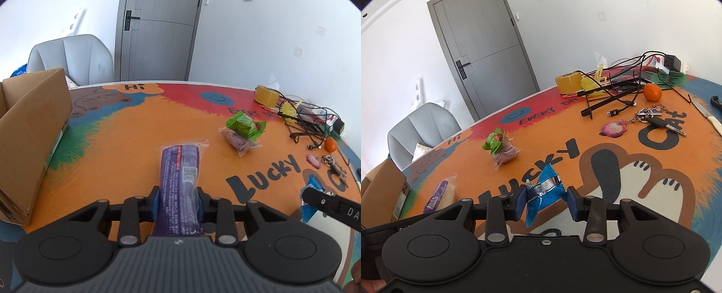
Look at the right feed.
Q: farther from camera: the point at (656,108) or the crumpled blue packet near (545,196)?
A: the point at (656,108)
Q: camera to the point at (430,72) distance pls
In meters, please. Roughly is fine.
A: approx. 1.37 m
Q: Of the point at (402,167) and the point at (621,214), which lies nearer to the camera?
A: the point at (621,214)
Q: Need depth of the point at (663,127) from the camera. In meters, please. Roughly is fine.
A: approx. 0.22 m
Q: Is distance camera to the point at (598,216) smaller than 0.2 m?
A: yep
